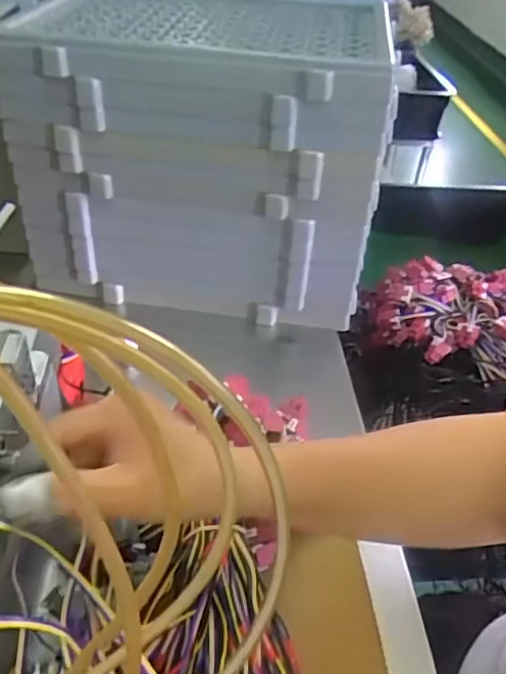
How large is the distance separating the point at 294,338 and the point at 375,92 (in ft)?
1.002

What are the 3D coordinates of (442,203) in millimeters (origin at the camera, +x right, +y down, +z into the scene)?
(465, -328, 1492)

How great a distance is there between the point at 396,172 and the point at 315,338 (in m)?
1.676

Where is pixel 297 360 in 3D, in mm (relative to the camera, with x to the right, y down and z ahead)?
(57, 30, 781)

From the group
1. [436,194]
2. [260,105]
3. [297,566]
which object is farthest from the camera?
[436,194]

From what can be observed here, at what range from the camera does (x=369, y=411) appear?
2.800ft

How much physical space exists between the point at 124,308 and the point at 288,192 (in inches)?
10.71

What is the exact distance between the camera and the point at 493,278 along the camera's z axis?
0.863m

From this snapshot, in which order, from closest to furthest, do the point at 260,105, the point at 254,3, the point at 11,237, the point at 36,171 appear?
the point at 260,105 → the point at 36,171 → the point at 254,3 → the point at 11,237

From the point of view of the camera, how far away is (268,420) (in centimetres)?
46.5

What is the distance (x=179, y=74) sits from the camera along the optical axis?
56.5cm

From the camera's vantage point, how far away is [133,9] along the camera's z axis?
71.9 centimetres

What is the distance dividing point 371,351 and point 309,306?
16.5cm

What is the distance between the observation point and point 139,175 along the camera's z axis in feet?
2.177

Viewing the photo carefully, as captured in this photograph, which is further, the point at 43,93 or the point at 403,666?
the point at 43,93

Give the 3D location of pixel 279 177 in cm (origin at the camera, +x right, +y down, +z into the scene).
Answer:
(2.7, -16.6, 63.4)

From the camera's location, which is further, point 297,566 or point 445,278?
point 445,278

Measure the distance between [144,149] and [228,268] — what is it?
0.534 ft

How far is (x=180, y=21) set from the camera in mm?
697

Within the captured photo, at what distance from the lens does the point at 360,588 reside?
1.457 feet

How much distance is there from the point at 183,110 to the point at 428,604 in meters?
0.540

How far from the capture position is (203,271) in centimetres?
72.8
